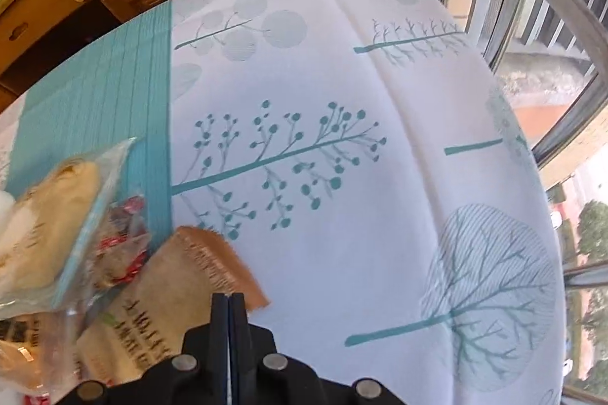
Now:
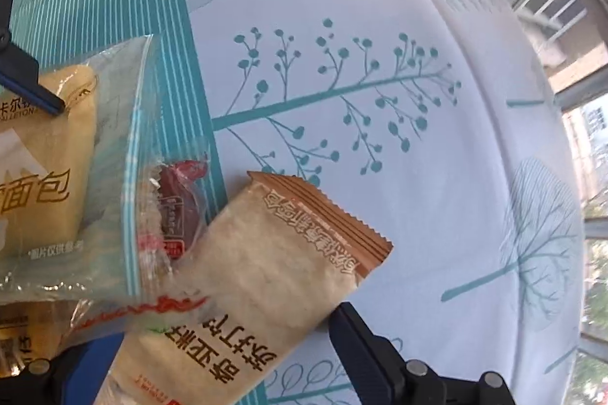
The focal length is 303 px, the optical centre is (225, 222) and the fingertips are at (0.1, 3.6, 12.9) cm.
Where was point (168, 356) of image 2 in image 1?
[113, 344]
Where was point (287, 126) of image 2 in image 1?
[220, 192]
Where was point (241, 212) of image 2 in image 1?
[167, 251]
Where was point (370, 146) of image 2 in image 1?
[282, 206]
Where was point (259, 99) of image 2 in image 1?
[204, 171]
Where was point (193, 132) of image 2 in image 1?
[160, 195]
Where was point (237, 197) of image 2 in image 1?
[166, 241]
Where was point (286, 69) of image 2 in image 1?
[226, 146]
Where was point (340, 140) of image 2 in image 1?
[258, 201]
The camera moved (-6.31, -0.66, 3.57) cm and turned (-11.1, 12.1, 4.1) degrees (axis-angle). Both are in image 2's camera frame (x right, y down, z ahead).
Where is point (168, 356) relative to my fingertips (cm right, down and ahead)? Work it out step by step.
Same point in image 1: (113, 344)
Lens distortion: too large to triangulate
Estimated depth: about 10.3 cm
Right of the camera: about -2.1 cm
Down from the camera: about 4.9 cm
From the fingertips = (right, down, depth) - fingertips = (-2.1, 4.9, 10.3) - (0.1, 3.6, 12.9) = (-2.2, 1.3, -2.6) cm
Is that point where the fingertips would close? maybe
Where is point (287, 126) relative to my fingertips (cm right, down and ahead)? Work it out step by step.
Same point in image 1: (220, 192)
Lens distortion: small
Without the rotation = (220, 192) rotated by (11.1, -12.1, -4.1) degrees = (149, 132)
Shift in x = 149 - 287 = -138 px
Pixels from centre = 149 - 225 = -76 px
Depth = (focal length * move right - pixels from centre * move ahead) / shift = (303 * (-6.31) - (-76) * 3.57) / (-138) = (-1911.93 - (-271.32)) / (-138) = -1640.61 / (-138) = 11.9 cm
Right of the camera: about 2.5 cm
Down from the camera: about -4.0 cm
From the fingertips = (right, down, depth) - fingertips = (2.5, -4.0, 11.9) - (0.1, 3.6, 12.9) = (2.4, -7.6, -1.0) cm
Is that point where the fingertips would close? no
